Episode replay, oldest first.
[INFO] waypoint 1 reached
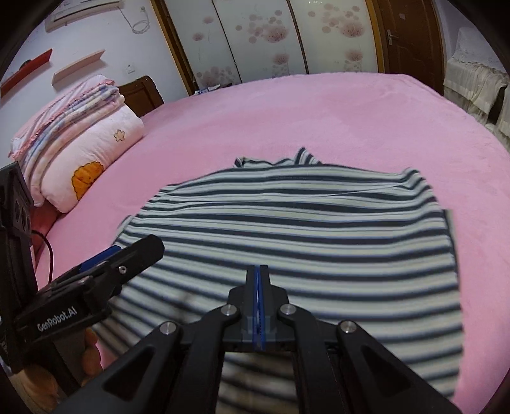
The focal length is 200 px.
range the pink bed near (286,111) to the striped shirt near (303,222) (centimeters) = 40.6
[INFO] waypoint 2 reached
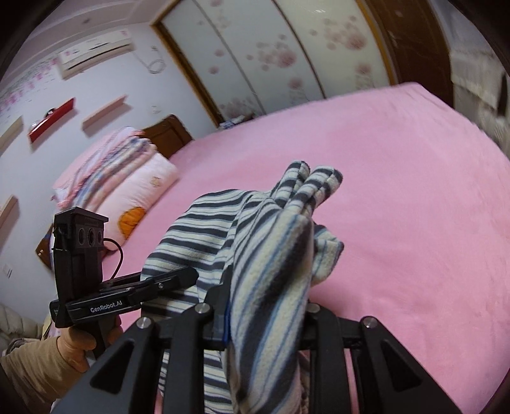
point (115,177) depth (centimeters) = 77.2
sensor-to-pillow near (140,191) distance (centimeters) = 88.3
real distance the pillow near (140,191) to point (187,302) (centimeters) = 91.8
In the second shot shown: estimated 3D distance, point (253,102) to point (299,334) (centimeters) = 229.4
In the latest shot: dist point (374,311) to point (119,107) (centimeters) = 210.9
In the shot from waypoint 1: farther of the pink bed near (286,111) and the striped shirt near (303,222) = pink bed
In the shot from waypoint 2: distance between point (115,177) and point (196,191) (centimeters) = 46.8
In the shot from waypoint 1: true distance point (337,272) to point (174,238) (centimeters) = 19.1
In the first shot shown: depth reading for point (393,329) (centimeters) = 10.6
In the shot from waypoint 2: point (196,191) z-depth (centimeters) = 79.8
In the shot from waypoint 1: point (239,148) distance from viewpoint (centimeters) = 37.7
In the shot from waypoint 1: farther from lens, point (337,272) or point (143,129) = point (143,129)
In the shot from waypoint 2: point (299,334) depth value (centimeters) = 7.0
